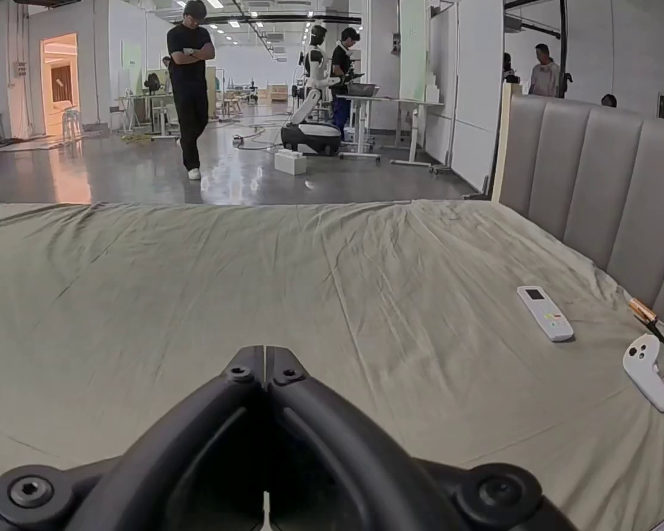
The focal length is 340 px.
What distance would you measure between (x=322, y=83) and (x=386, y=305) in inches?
141.84

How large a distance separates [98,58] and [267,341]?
24.121 ft

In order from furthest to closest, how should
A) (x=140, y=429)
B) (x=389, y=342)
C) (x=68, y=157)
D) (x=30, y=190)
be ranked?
(x=68, y=157)
(x=30, y=190)
(x=389, y=342)
(x=140, y=429)

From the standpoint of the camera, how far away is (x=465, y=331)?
50.1cm

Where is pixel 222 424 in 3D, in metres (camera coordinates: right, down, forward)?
(-0.025, 0.040, 0.076)

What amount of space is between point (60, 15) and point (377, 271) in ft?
26.490

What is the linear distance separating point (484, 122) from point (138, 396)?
2946 millimetres

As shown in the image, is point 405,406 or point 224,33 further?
point 224,33

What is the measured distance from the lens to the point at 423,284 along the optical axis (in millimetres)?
614

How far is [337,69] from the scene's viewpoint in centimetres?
361.6

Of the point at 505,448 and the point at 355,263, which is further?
the point at 355,263

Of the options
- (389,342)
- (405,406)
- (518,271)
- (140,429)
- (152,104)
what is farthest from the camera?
(152,104)

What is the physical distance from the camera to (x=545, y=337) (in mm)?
480

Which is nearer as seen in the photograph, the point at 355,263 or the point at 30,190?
the point at 355,263

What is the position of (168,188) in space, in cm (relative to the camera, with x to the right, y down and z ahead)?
(-142.6, -65.4, 269.3)

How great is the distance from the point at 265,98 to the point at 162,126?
230.4 cm

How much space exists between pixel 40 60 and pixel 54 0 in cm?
136.3

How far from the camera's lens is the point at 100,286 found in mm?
507

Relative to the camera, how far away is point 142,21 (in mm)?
5310

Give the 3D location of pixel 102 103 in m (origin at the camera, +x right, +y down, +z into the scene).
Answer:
(-4.484, -3.119, 5.113)

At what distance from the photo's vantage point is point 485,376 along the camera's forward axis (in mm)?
420

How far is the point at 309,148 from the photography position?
3815 millimetres

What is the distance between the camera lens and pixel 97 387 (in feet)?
1.085
